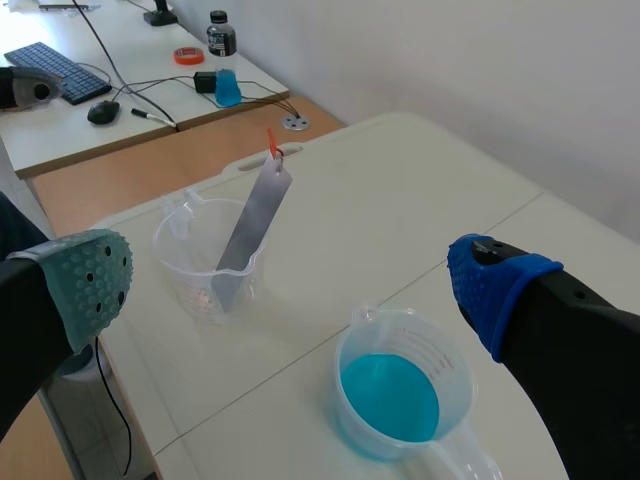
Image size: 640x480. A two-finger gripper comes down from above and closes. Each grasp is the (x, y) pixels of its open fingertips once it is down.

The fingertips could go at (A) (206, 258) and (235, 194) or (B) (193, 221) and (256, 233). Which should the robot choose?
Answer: A

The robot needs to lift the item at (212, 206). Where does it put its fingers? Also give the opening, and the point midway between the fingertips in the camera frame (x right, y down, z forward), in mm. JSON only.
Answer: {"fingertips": [[241, 189], [300, 191]], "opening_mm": 48, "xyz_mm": [-45, -38, 318]}

